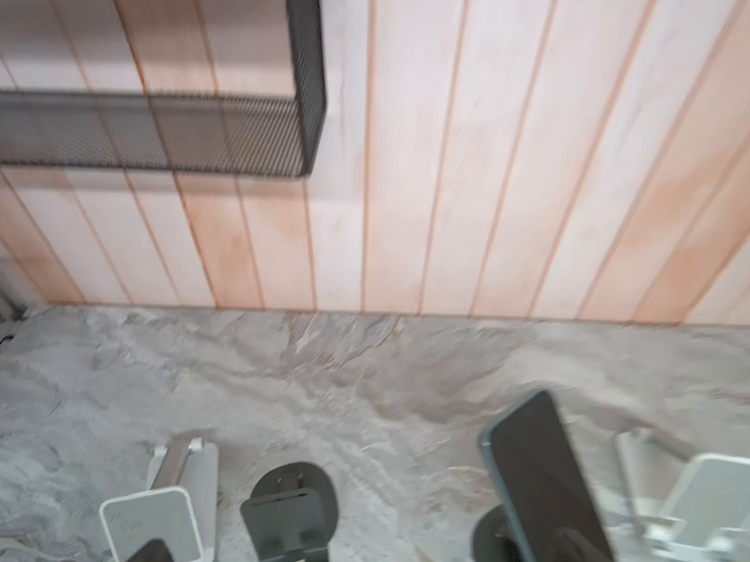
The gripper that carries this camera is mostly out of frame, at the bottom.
1. Looking at the fingertips, which is closer: the white stand at <699, 497> or the black stand at <291, 512>? Format: JSON
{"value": "black stand"}
